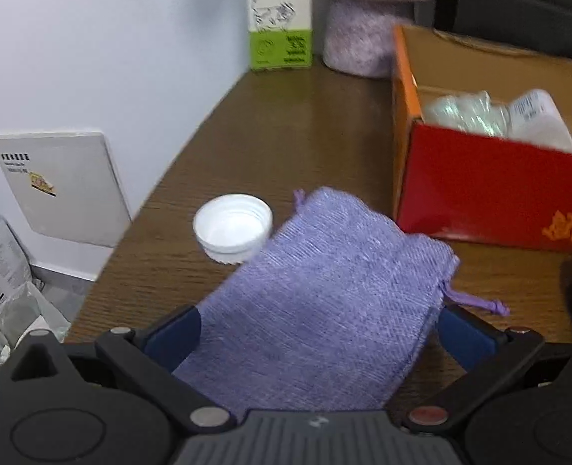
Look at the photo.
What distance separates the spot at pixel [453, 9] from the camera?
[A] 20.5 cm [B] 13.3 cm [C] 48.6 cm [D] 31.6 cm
D

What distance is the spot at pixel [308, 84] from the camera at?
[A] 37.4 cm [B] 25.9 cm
A

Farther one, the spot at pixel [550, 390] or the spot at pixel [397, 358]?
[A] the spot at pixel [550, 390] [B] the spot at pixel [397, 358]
B

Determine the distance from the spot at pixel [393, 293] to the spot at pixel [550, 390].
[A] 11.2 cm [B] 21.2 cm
A

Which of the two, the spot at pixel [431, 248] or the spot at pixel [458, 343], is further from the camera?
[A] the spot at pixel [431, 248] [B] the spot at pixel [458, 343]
A

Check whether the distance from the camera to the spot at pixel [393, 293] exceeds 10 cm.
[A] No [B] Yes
B

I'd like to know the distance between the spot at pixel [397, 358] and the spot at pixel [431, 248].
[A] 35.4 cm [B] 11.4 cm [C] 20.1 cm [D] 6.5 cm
D

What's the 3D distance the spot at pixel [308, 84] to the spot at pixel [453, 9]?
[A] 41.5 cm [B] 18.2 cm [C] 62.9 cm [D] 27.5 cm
B

